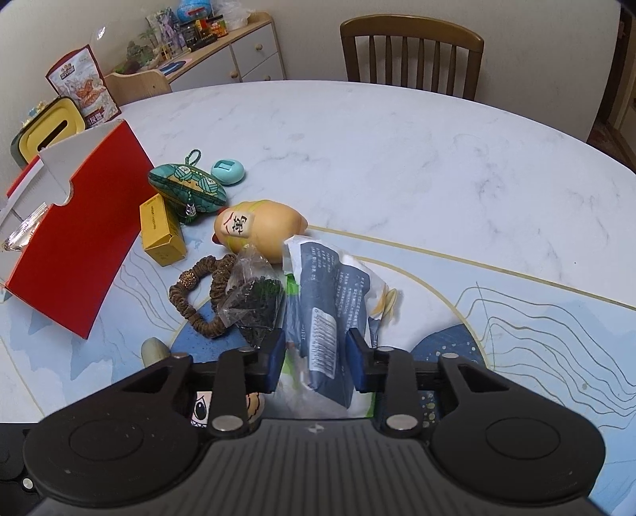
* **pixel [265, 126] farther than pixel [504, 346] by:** 0.19 meters.
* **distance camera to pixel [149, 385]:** 0.07 meters.
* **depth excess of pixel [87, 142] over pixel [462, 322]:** 0.09 meters.
